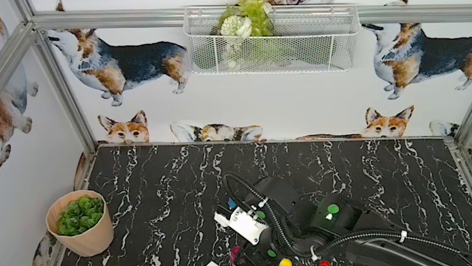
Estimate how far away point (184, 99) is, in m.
1.16
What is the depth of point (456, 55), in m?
1.07
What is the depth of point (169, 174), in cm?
116.4
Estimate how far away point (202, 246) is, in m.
1.01
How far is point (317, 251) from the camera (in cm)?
52.7
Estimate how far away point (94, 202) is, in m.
0.95
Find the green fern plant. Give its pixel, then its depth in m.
(250, 16), 0.839 m
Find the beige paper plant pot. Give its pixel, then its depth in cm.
(88, 242), 90.5 cm
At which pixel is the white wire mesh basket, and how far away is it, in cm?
(324, 37), 86.3 cm
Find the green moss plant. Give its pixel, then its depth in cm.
(82, 213), 92.7 cm
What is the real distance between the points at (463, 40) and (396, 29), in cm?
18.7
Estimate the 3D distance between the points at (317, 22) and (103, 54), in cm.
56.7
